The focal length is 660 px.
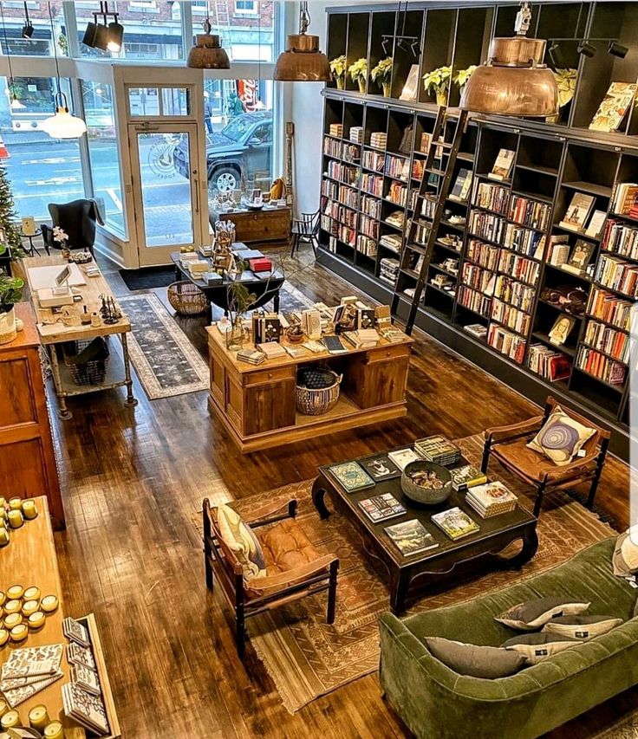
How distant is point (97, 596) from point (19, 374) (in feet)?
4.49

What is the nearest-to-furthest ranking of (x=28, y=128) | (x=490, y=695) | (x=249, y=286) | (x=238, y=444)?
(x=490, y=695) → (x=238, y=444) → (x=249, y=286) → (x=28, y=128)

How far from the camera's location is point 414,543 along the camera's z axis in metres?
3.64

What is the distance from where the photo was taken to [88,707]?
2.37 m

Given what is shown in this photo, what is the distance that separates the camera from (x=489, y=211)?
6.29 m

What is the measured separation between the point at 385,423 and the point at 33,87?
22.4ft

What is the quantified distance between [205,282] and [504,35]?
146 inches

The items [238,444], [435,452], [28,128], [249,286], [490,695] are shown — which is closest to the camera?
[490,695]

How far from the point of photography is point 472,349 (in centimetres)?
680

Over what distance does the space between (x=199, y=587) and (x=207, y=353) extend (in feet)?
10.7

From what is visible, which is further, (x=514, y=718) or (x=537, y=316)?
(x=537, y=316)

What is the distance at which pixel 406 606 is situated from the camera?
3814mm

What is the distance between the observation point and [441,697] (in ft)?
8.64

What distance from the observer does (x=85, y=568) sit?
4.01 meters

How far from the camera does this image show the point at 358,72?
25.7ft

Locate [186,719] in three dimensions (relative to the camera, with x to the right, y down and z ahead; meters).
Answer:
(-0.64, 1.69, 3.17)

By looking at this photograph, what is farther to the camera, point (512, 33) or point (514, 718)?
point (512, 33)

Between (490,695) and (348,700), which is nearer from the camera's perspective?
(490,695)

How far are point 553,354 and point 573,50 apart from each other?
2590 mm

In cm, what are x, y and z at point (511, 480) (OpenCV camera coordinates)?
(147, 85, 502)

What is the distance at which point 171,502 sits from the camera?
182 inches

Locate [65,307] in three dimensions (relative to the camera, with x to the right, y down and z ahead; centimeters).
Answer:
(-219, -53, 568)

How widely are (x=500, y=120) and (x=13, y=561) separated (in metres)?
5.23
